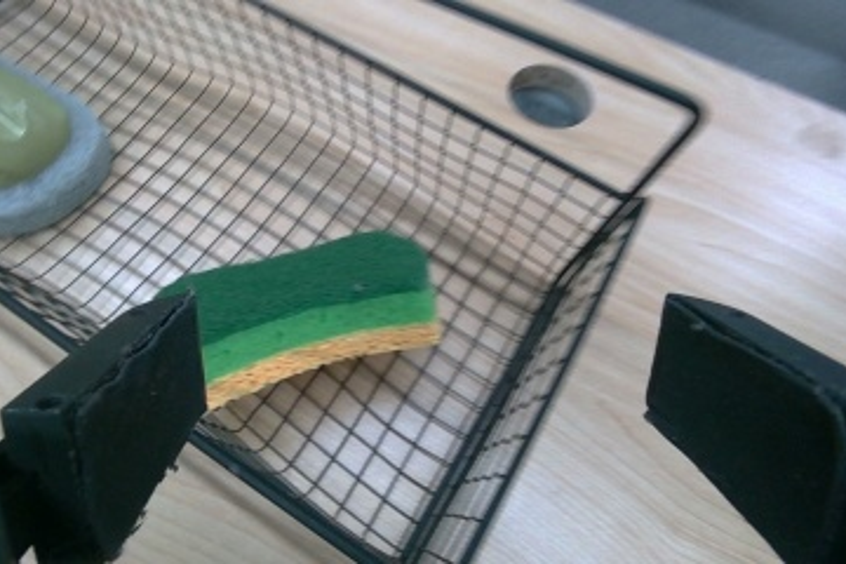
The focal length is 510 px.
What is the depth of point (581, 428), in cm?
21.5
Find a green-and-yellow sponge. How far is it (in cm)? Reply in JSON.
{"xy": [313, 309], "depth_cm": 16.5}
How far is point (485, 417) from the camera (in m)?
0.21
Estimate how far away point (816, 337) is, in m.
0.24
